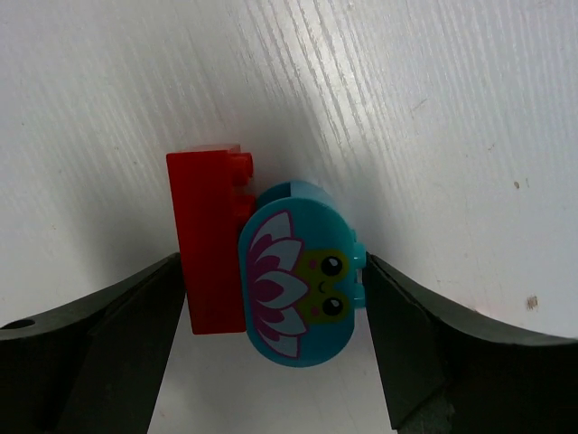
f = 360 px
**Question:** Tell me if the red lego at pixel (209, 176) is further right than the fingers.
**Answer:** no

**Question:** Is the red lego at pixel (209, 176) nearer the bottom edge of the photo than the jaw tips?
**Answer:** no

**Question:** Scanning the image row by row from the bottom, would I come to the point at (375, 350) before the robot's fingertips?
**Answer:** yes

